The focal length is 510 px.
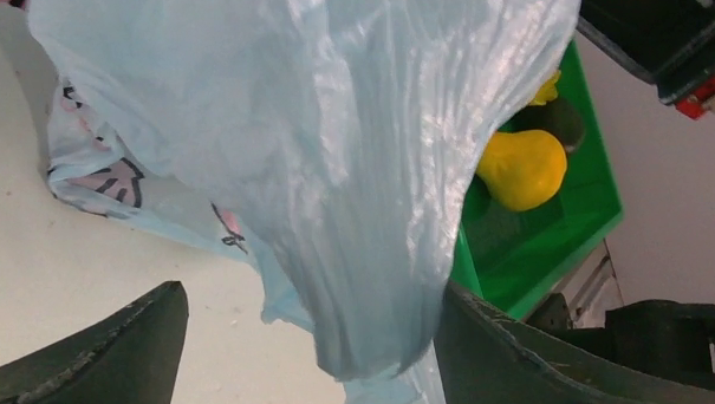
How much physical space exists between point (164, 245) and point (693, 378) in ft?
1.220

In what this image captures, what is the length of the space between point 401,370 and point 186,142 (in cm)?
7.2

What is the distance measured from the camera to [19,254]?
0.190m

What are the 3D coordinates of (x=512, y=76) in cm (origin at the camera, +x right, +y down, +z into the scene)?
(3.5, -2.8, 12.0)

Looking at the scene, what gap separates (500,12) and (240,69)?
0.058 meters

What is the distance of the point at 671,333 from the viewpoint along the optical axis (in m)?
0.390

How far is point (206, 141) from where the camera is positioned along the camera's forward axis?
0.106 meters

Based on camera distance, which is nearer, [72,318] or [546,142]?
[72,318]

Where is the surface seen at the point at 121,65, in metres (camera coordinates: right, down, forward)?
(-0.049, -0.028, 0.103)

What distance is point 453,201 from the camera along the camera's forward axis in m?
0.118

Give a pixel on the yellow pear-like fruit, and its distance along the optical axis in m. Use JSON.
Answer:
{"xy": [520, 167], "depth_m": 0.450}

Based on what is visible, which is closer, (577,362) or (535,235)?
(577,362)

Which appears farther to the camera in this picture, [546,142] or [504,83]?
[546,142]

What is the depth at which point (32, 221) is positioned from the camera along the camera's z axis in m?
0.197

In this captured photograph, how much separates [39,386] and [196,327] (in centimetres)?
17.7

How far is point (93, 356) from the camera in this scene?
86 mm

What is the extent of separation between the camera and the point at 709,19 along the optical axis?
0.145m

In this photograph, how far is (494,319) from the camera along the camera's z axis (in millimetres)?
114
